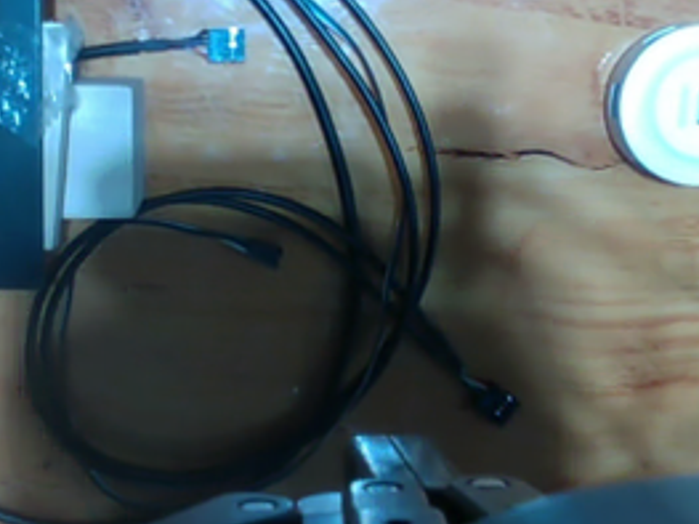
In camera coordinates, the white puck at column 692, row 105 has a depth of 18.2 inches.
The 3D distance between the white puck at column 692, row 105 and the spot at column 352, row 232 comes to 5.2 inches.
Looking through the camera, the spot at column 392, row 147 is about 18.4 inches away.
